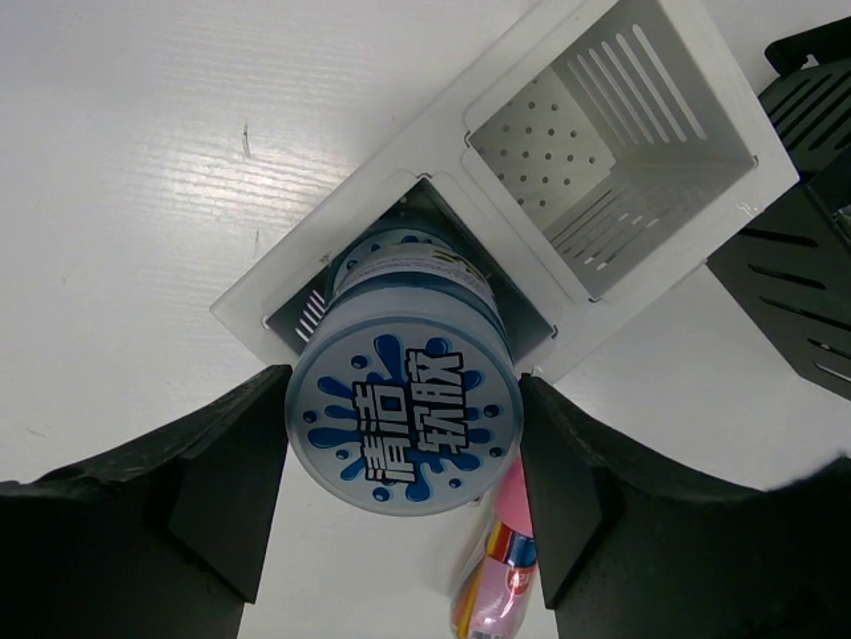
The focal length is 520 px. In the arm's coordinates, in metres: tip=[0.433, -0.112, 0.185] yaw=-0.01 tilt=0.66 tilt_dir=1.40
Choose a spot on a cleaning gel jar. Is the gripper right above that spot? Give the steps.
Cleaning gel jar: at (403, 424)
Where the gripper would land: (404, 382)
Gap right in the image ≈ -0.002 m
Gap up in the image ≈ -0.003 m
Image right, in the arm's axes = (cos(yaw), sin(yaw)) = (cos(-0.01), sin(-0.01)) = (1.000, -0.010)
Image up, in the arm's axes = (-sin(yaw), cos(yaw)) = (0.010, 1.000)
Move = gap right × image right + gap up × image up = -0.002 × (1.000, -0.010) + (-0.003) × (0.010, 1.000) = (-0.002, -0.003) m
Target = tip + move = (0.433, -0.112) + (-0.002, -0.003) = (0.431, -0.115) m
Length of the move = √((-0.002)² + (-0.003)²) = 0.004 m
Lined up (within 0.02 m)? 0.004 < 0.02, so yes
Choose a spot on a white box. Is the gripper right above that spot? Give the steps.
White box: at (349, 213)
Where the gripper would land: (404, 382)
Gap right in the image ≈ -0.015 m
Gap up in the image ≈ 0.047 m
Image right, in the arm's axes = (cos(yaw), sin(yaw)) = (cos(-0.01), sin(-0.01)) = (1.000, -0.010)
Image up, in the arm's axes = (-sin(yaw), cos(yaw)) = (0.010, 1.000)
Move = gap right × image right + gap up × image up = -0.015 × (1.000, -0.010) + 0.047 × (0.010, 1.000) = (-0.015, 0.047) m
Target = tip + move = (0.433, -0.112) + (-0.015, 0.047) = (0.418, -0.065) m
Length of the move = √((-0.015)² + 0.047²) = 0.049 m
Lined up (within 0.02 m)? 0.049 ≥ 0.02, so no
